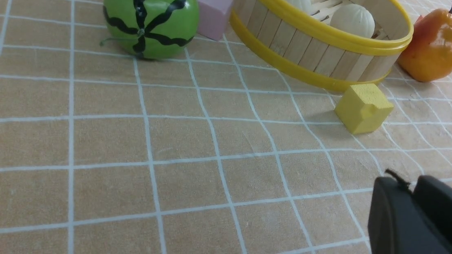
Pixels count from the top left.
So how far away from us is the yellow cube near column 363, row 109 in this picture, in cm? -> 34.4
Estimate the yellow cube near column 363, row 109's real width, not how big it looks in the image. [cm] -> 4.9
